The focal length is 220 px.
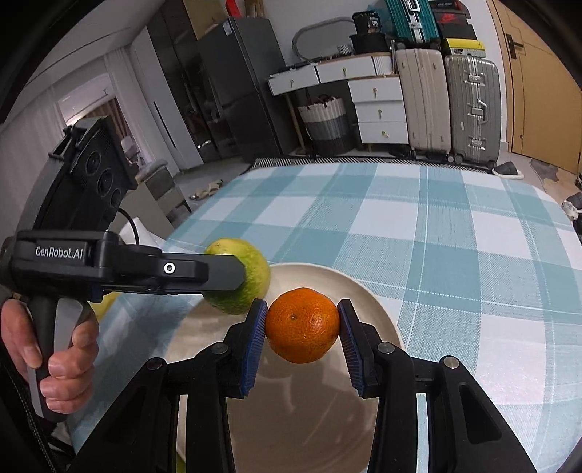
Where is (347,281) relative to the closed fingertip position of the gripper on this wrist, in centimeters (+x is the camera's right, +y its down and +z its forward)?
(3.5, -1.4, 4.4)

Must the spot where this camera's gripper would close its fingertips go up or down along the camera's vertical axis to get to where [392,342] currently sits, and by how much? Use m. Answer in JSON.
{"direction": "down", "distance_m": 0.022}

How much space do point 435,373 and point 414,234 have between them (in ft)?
0.611

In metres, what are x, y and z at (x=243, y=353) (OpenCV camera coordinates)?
(-0.021, 0.038, 0.075)

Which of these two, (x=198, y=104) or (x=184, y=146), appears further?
(x=184, y=146)

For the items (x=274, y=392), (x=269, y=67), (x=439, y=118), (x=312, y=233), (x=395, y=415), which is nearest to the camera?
(x=395, y=415)

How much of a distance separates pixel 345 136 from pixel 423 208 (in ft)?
4.944

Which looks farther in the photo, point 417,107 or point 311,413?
point 417,107

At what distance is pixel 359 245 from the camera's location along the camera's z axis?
235 millimetres

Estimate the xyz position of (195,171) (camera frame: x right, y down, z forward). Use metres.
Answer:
(-1.426, -1.075, 2.617)

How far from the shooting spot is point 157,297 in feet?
0.886

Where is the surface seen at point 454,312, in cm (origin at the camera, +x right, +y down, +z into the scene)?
(12.7, 5.0, 14.9)

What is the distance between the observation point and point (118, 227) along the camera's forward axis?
83.8 centimetres

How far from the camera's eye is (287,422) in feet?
0.409

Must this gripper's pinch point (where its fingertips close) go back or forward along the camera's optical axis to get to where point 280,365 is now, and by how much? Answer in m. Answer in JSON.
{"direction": "forward", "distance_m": 0.031}

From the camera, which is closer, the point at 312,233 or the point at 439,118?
the point at 312,233

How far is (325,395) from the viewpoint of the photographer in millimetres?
134

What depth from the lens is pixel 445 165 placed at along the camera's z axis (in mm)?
1132

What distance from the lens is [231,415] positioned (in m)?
0.135

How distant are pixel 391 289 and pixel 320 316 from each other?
0.105 meters

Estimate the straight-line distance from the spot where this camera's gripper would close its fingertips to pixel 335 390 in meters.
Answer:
0.065

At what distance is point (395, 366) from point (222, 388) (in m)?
0.059

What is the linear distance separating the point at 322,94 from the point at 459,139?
1.224 m

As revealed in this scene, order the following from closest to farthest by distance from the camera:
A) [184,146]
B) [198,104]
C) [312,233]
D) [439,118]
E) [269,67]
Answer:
[312,233] < [439,118] < [269,67] < [198,104] < [184,146]

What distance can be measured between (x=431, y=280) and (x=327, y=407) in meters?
0.138

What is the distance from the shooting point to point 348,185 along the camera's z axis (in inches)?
13.12

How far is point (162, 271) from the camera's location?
8.5cm
